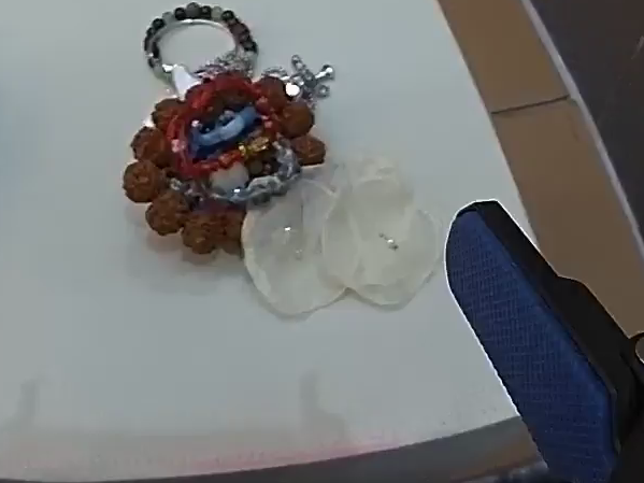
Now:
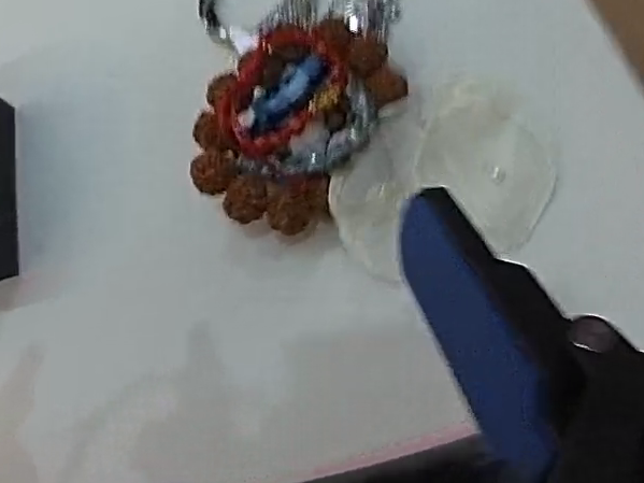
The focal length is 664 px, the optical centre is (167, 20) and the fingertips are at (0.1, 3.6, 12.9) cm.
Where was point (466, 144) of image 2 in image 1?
[371, 213]
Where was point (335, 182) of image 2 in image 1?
[251, 217]
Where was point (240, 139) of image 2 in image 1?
[175, 159]
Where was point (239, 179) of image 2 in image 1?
[167, 193]
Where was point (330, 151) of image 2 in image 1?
[251, 189]
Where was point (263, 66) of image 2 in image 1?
[210, 102]
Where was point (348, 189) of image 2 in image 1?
[261, 226]
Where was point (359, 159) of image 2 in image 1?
[276, 203]
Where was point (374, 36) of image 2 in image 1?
[305, 105]
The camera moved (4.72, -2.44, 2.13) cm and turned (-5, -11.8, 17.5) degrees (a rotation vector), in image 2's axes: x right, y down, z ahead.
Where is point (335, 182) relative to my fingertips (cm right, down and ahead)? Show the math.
Match in image 1: (251, 217)
Lens distortion: small
Without the rotation = (251, 217) rotated by (5, 11.8, -17.5) degrees = (440, 109)
Parallax in x = 440 − 335 = 105 px
Pixels from centre = 440 − 167 = 273 px
Depth = (focal length × move right − pixels from centre × move ahead) ÷ parallax = (664 × 4.72 − 273 × 2.13) ÷ 105 = (3134.08 − 581.49) ÷ 105 = 2552.59 ÷ 105 = 24.3 cm
Right of the camera ≈ 6.4 cm
Down from the camera ≈ 6.2 cm
Offset = (right, down, depth) − fingertips = (6.4, 6.2, 24.3) − (0.1, 3.6, 12.9) = (6.3, 2.6, 11.4) cm
Is that point where the fingertips would close? no
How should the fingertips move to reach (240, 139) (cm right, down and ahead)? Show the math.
Match in image 1: (175, 159)
Lens distortion: small
Without the rotation = (175, 159) rotated by (5, 11.8, -17.5) degrees = (345, 73)
Parallax in x = 345 − 240 = 105 px
Pixels from centre = 345 − 167 = 178 px
Depth = (focal length × move right − pixels from centre × move ahead) ÷ parallax = (664 × 4.72 − 178 × 2.13) ÷ 105 = (3134.08 − 379.14) ÷ 105 = 2754.94 ÷ 105 = 26.2 cm
Right of the camera = (x − centre x) × depth ÷ focal length = (240 − 167) × 26.2 ÷ 664 = 2.9 cm
Down from the camera = (y − centre y) × depth ÷ focal length = (139 − 20) × 26.2 ÷ 664 = 4.7 cm
Offset = (right, down, depth) − fingertips = (2.9, 4.7, 26.2) − (0.1, 3.6, 12.9) = (2.8, 1.1, 13.3) cm
Is that point where the fingertips would close? no
